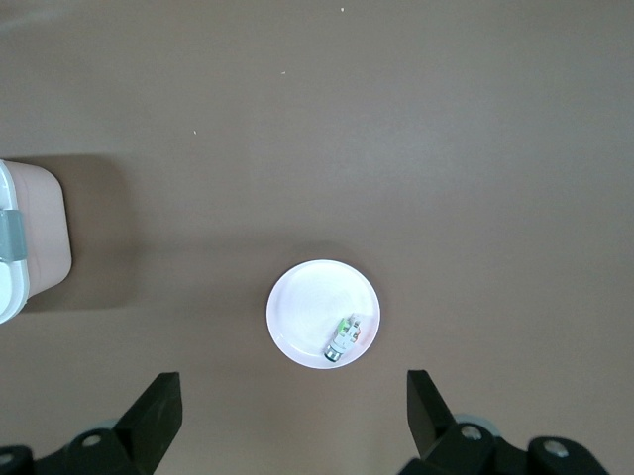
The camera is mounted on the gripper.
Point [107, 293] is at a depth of 642 mm.
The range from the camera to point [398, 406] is 658 mm.
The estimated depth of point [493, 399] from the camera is 653 mm.
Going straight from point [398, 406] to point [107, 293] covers 532 mm.
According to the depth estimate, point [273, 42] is 584 mm from the camera.
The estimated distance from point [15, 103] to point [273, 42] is 422 mm.
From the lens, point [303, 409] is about 662 mm away.
